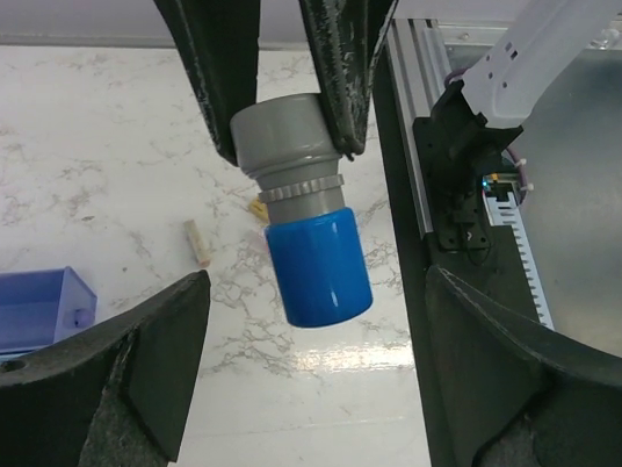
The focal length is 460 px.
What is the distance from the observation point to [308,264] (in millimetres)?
124

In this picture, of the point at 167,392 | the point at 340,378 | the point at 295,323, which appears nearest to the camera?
the point at 167,392

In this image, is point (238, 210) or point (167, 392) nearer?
point (167, 392)

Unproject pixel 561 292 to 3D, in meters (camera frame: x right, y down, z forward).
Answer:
(0.298, 0.070, 0.534)

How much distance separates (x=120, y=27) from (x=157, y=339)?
2.410 ft

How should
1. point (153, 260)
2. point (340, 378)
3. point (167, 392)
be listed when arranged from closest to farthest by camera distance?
point (167, 392)
point (340, 378)
point (153, 260)

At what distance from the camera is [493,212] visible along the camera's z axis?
572 millimetres

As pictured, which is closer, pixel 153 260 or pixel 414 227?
pixel 153 260

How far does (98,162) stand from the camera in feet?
1.84

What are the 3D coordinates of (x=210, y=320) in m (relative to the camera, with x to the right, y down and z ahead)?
(-0.106, 0.091, 0.486)

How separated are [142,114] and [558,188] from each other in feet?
1.85

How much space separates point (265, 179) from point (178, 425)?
0.227ft

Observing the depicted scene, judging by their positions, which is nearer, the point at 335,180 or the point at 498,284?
the point at 335,180

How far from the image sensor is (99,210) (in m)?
0.53

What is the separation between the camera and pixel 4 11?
662 mm

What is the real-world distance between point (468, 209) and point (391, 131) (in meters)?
0.15

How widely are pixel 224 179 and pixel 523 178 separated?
1.276 ft

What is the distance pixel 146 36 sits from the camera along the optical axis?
67.2 cm

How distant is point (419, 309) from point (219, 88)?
0.43 metres

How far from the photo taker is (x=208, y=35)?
129mm

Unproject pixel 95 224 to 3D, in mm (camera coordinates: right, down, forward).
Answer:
(-246, -10, 524)

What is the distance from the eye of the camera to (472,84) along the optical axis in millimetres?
442

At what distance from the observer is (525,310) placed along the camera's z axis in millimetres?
514
